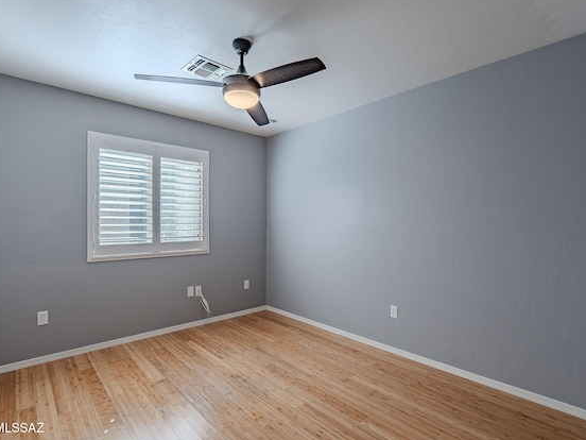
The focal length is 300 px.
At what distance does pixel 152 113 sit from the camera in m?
3.58

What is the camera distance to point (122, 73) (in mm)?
2691

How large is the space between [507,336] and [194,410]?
8.15ft

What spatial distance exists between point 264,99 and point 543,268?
2903mm

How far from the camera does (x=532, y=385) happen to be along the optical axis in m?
2.30

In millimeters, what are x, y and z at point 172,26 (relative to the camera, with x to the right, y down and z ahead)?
(-817, -1313, 2038)

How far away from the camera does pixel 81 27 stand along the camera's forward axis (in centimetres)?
205

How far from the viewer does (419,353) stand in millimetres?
2936

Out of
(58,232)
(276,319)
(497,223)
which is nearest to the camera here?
(497,223)

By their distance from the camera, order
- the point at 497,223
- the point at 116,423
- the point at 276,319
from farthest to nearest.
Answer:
the point at 276,319
the point at 497,223
the point at 116,423

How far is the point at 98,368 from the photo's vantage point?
9.05ft

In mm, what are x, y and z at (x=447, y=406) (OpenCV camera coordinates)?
(1136, 1371, 2214)

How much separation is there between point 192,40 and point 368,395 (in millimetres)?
2994

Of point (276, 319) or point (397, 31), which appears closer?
point (397, 31)

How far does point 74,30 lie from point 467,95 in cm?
311

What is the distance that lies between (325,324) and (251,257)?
4.86ft

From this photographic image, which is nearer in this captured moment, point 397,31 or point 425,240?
point 397,31

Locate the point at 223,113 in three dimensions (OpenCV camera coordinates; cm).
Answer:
(-84, -129, 363)

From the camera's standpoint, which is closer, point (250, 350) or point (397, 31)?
point (397, 31)

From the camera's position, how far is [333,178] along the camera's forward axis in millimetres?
3768

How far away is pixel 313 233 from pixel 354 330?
4.23 feet

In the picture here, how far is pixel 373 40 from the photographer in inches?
86.9

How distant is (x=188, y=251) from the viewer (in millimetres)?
3875
